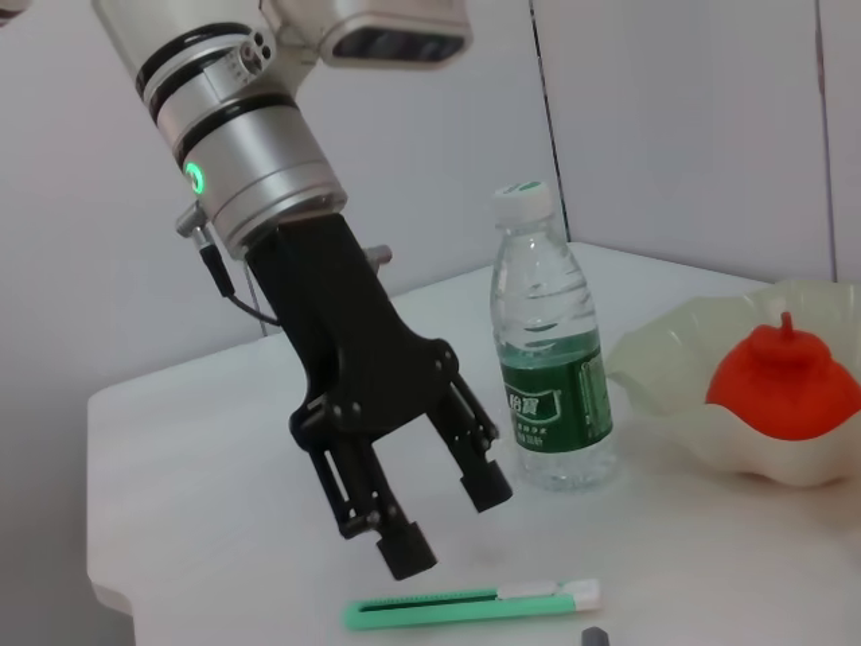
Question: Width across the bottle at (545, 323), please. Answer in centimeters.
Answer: 5.6 centimeters

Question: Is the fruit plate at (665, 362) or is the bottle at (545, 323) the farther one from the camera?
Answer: the fruit plate

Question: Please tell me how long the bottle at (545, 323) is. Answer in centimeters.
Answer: 17.6 centimeters

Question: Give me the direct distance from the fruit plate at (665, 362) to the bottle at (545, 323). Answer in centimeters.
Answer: 12.9 centimeters

